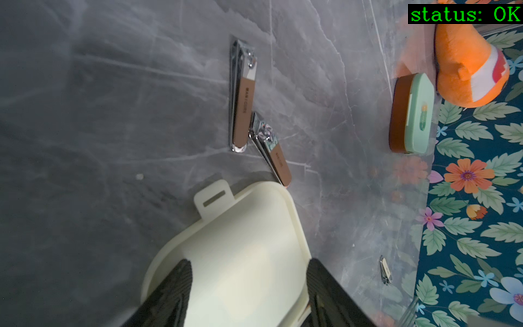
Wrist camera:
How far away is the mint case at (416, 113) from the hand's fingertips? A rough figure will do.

Distance is 31 cm.

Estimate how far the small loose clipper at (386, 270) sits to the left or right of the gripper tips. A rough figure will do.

23 cm right, roughly.

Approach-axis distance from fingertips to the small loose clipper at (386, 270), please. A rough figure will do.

Estimated 14 cm.

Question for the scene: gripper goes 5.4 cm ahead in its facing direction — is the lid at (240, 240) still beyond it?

no

